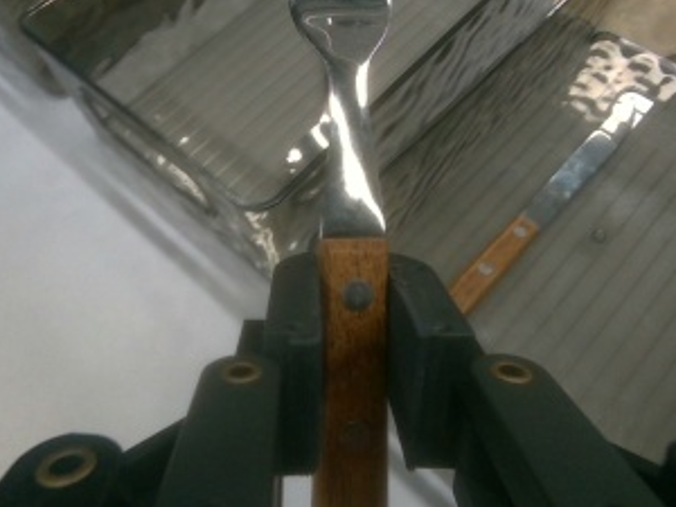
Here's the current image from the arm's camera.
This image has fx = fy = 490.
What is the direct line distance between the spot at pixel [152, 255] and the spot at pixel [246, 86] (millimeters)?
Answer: 116 millimeters
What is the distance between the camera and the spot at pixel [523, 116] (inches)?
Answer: 11.0 inches
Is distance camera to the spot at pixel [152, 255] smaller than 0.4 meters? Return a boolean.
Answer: true
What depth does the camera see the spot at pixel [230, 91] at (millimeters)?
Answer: 286 millimeters
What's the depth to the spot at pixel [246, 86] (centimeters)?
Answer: 28.7 centimeters
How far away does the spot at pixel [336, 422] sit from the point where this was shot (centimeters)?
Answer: 8.1 centimeters
